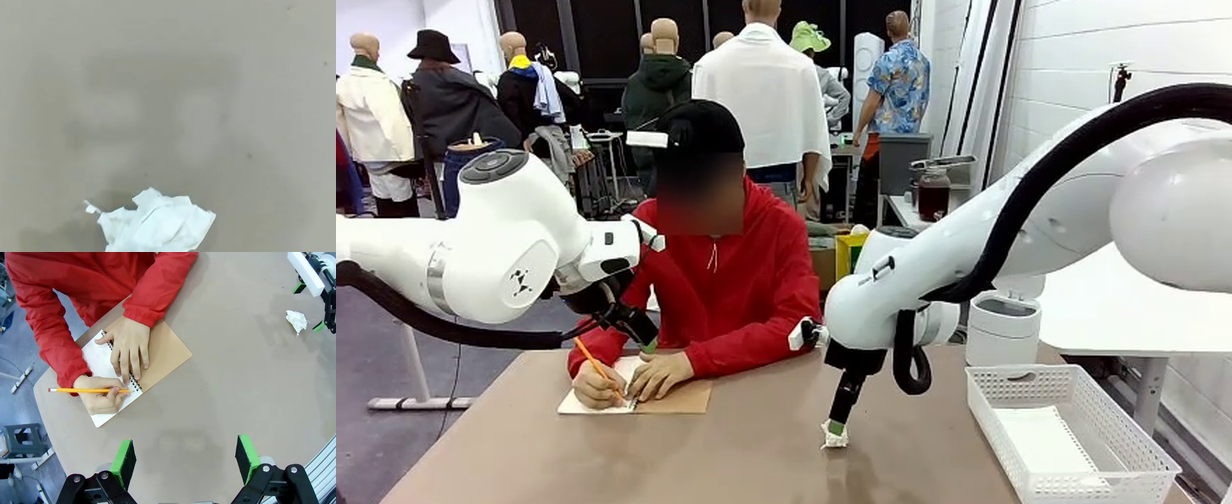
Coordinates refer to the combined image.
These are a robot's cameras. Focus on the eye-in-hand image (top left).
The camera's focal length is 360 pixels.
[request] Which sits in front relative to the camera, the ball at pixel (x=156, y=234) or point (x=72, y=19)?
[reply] The ball at pixel (x=156, y=234) is closer to the camera.
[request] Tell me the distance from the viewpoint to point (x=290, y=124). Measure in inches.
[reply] It's about 7.5 in away.
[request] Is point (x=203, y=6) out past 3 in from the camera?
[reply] Yes.
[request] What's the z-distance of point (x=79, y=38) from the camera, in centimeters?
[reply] It's about 18.3 cm away.
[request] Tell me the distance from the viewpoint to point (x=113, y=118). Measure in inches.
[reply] Its depth is about 7.3 in.
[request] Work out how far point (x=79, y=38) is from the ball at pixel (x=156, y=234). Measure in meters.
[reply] approx 0.108 m
